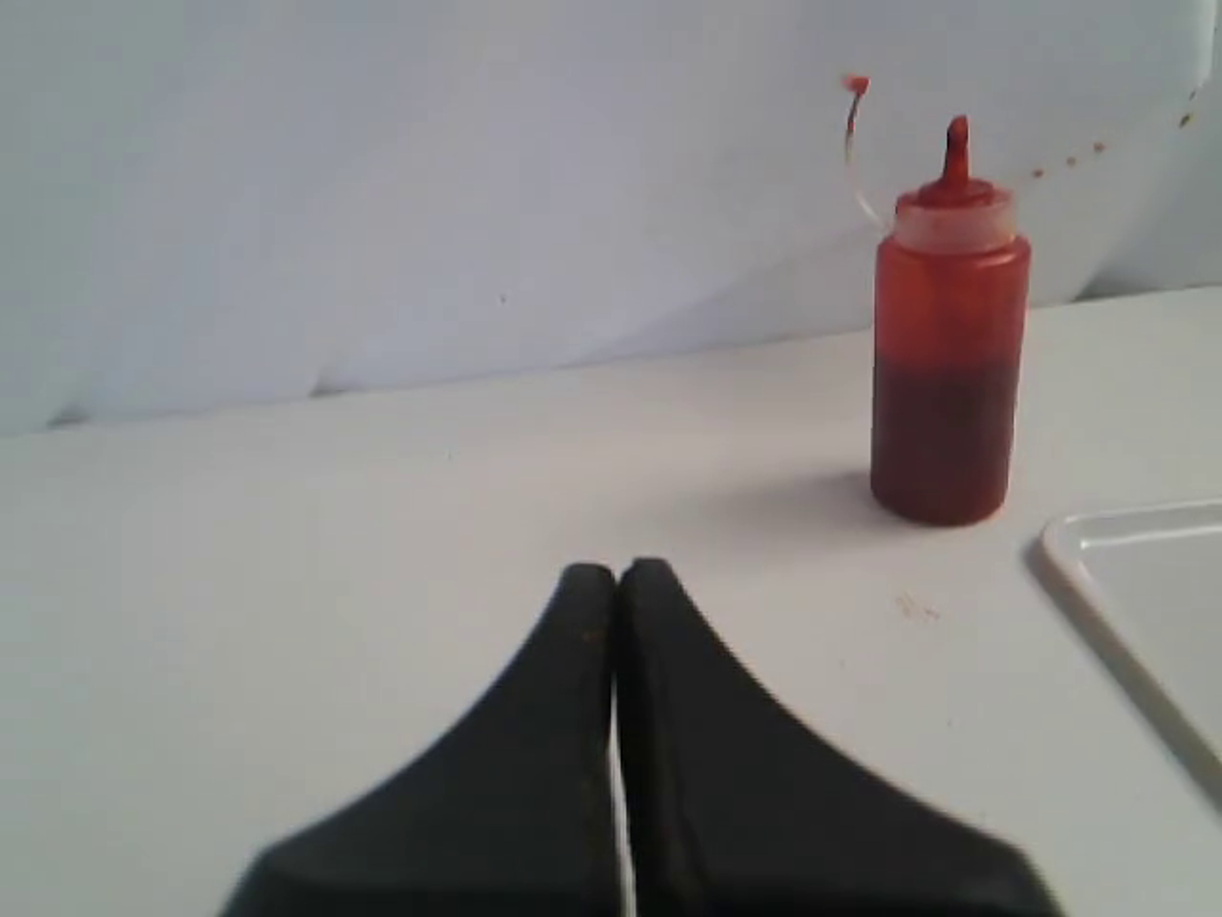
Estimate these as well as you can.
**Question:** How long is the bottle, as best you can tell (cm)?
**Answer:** 20.1 centimetres

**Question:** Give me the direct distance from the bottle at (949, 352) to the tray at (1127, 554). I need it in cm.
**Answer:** 13.0 centimetres

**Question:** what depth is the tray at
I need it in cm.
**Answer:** 45.5 centimetres

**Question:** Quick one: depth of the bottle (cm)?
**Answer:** 44.9 centimetres

